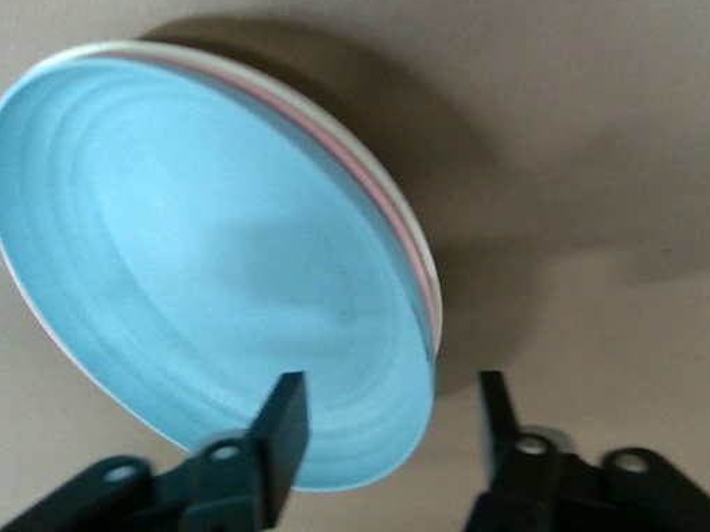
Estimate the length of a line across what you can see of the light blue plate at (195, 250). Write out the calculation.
Real span ≈ 17.7 cm
Opposite edges: (6, 95), (418, 439)
Apparent span = √((418 - 6)² + (439 - 95)²) = 537 px
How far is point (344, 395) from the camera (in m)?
0.226
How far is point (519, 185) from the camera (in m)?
0.194
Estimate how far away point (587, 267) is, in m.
0.204
